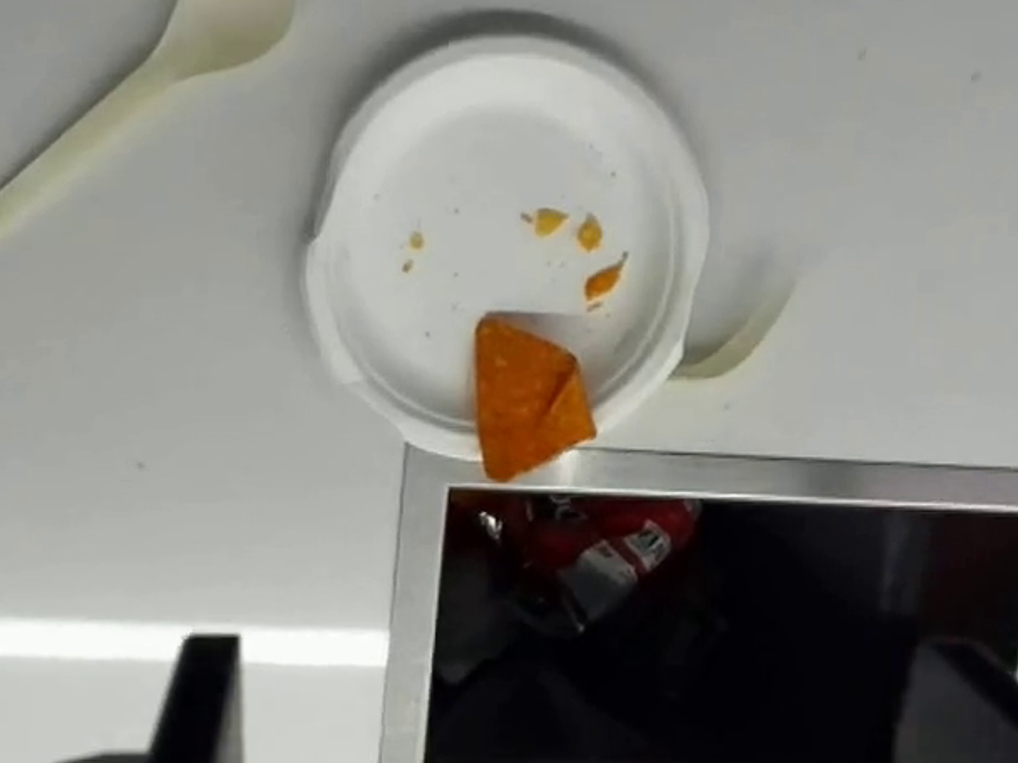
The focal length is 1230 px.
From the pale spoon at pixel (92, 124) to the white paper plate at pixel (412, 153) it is 11.3 cm.
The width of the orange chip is 4.1 cm.
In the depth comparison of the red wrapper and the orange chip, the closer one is the orange chip.
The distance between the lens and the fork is 46.7 cm.
